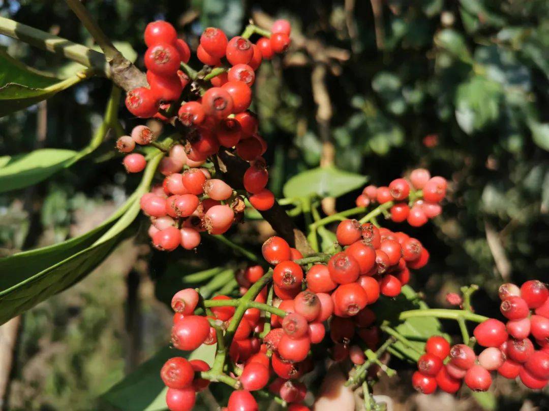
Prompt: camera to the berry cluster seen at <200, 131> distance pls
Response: About 11.9 cm.

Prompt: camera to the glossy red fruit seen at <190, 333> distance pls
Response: About 12.3 cm.

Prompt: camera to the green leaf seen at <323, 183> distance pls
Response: About 19.8 cm.

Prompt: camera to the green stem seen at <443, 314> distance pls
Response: About 14.2 cm.

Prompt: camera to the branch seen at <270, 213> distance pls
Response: About 13.7 cm.

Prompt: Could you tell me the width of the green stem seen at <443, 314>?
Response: Maybe 0.2 cm.

